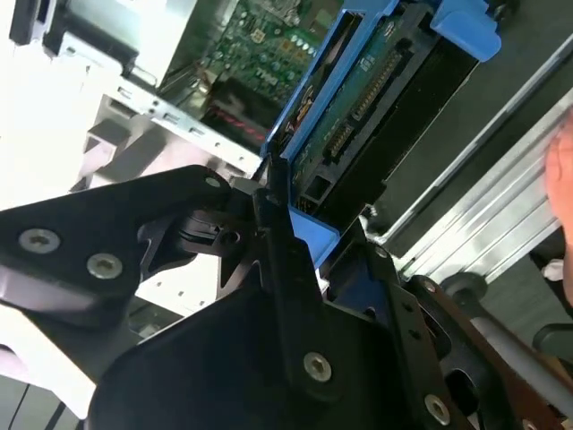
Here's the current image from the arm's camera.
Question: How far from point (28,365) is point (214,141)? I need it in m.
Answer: around 0.234m

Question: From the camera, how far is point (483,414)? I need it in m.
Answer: around 0.085m

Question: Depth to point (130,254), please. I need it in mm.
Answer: around 71mm

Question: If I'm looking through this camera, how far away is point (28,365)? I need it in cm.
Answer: around 6.5cm

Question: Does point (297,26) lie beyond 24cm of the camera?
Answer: yes

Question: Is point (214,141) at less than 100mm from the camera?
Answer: no

